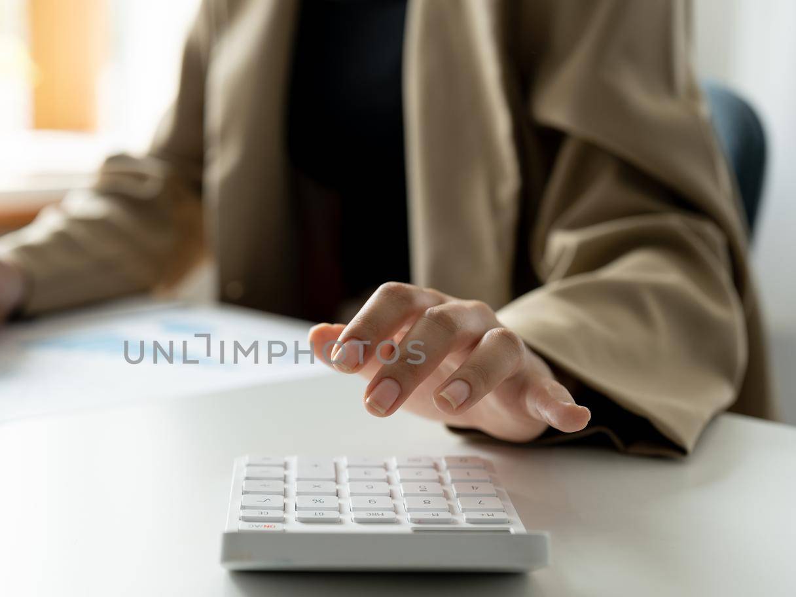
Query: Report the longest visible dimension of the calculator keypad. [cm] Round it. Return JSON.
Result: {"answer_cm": 10}
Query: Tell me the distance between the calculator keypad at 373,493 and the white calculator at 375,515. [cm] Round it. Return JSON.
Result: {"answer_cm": 2}
